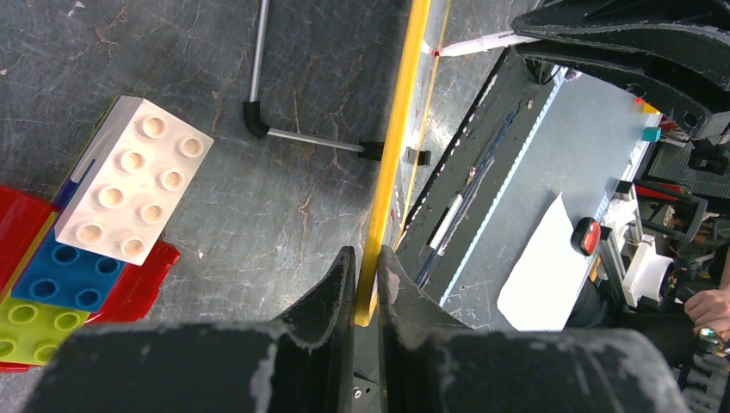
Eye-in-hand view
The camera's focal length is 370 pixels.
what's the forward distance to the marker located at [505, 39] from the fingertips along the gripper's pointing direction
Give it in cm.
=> 15.4 cm along the approach axis.
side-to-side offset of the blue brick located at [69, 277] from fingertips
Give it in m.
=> That's 0.127 m to the left.
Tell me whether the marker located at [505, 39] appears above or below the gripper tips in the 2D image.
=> In the 2D image, the marker located at [505, 39] is above the gripper tips.
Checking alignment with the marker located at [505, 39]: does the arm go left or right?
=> I'm going with right.
